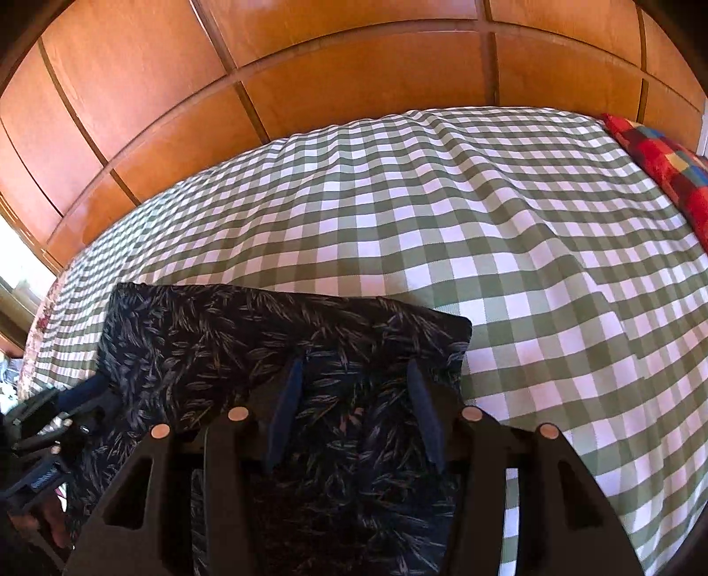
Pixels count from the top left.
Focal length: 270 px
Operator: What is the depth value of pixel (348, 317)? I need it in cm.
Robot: Depth: 12.9 cm.
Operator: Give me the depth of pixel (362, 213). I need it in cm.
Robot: 21.3 cm from the camera.
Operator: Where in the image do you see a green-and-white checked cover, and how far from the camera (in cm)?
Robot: (487, 244), 16.9 cm
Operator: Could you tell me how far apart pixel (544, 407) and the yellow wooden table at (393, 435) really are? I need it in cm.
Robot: I can't find the yellow wooden table in this picture.
